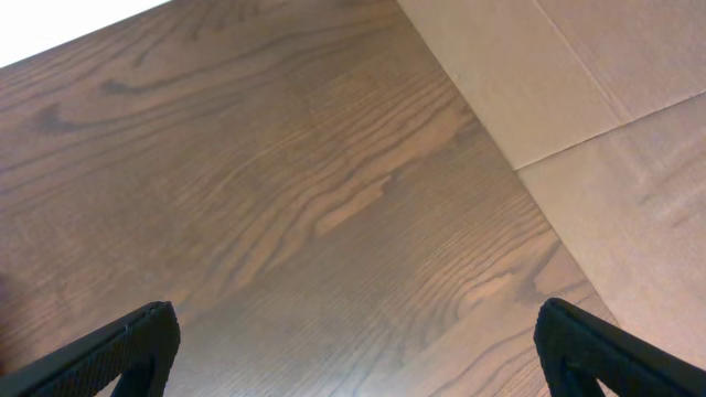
Q1. When you look at this picture and think about how far things are from the camera, which would you say is nearer, the spot at pixel 168,329 or the spot at pixel 441,301?
A1. the spot at pixel 168,329

Q2. Compute the depth of the spot at pixel 248,321 in camera coordinates. Round it. Say it as you would aloud.
A2. sixteen inches

Q3. I'm wondering how far the spot at pixel 664,135 is from the spot at pixel 247,125. Round it. Say it as you would aloud.
A3. twenty-four inches

Q4. Which is farther out, the spot at pixel 247,125 or the spot at pixel 610,193?
A4. the spot at pixel 610,193

Q5. Measure the straight-line distance from the spot at pixel 441,301 to the spot at pixel 610,193. Round it. Say it as you would aloud.
A5. twelve inches

Q6. Guess how far the spot at pixel 271,51 is from the lens. Round it. Say it as you would aloud.
A6. eighteen inches

Q7. Report the depth value at the spot at pixel 664,135. Round it. Say it as you would aloud.
A7. twenty-two inches

